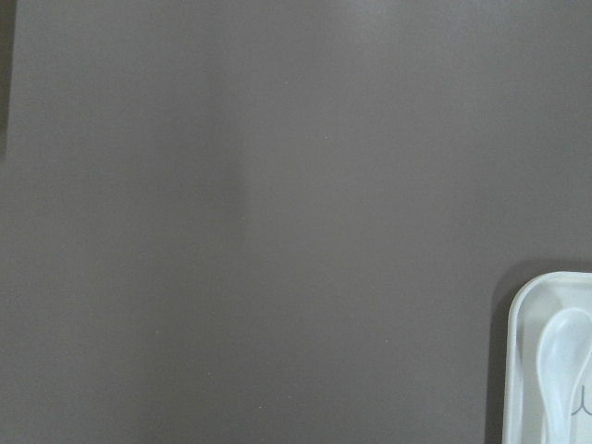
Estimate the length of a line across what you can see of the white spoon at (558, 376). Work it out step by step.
Actual size ≈ 2.9 cm
Opposite edges: (537, 376), (581, 376)
Size in the image = 581 − 537 = 44 px
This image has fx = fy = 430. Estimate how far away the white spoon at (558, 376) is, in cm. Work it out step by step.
Distance = focal length × actual size / size in the image = 430 × 2.9 / 44 = 28.3 cm
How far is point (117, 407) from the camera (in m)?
0.285
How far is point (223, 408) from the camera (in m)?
0.287
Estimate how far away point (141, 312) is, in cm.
28.8
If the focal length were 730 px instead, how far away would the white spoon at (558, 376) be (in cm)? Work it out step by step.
Distance = focal length × actual size / size in the image = 730 × 2.9 / 44 = 48.1 cm
